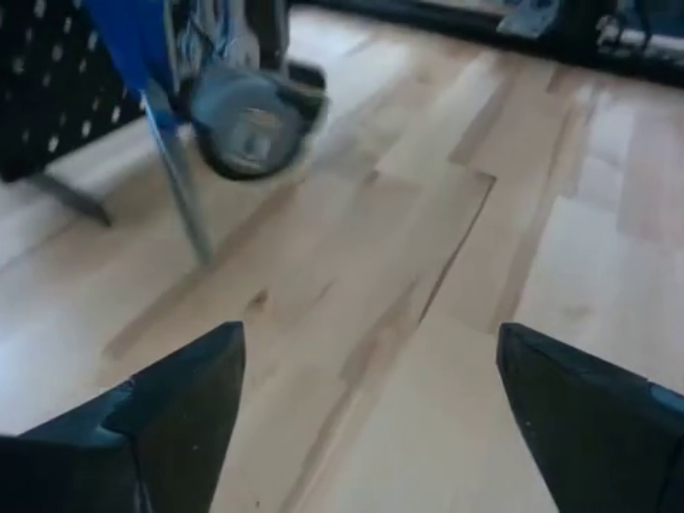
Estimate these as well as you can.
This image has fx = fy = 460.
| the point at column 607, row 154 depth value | 39.6 cm. |
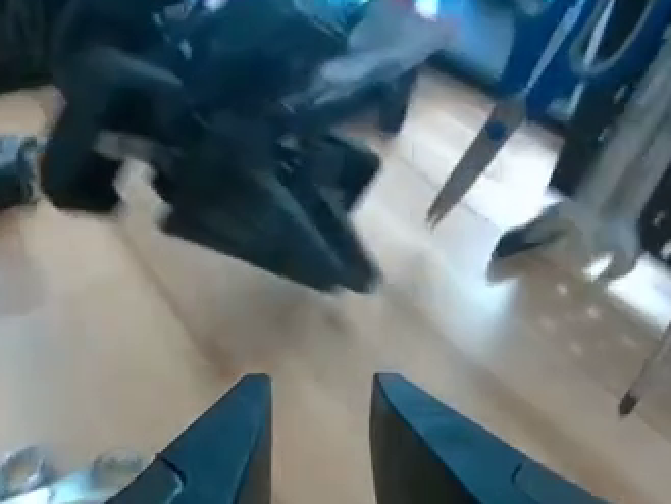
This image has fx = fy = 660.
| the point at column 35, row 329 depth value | 33.3 cm. |
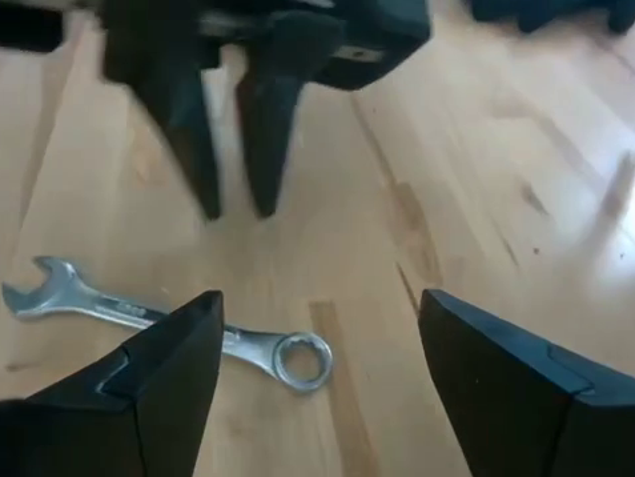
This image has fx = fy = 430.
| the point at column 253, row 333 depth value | 17.6 cm. |
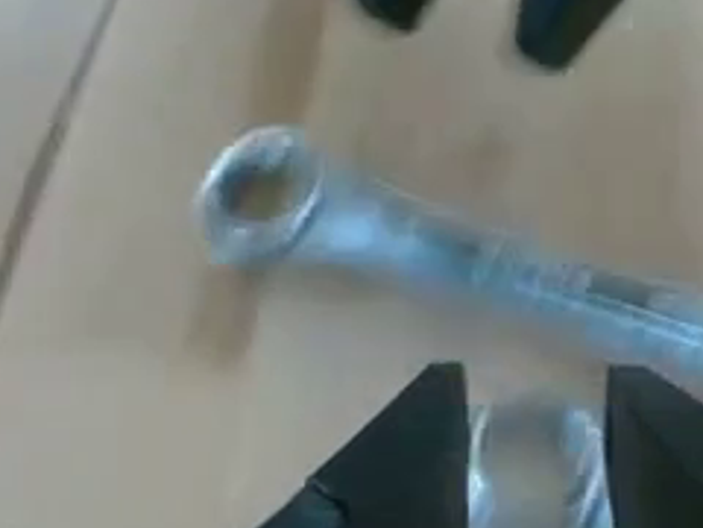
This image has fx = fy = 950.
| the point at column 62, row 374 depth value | 15.7 cm. |
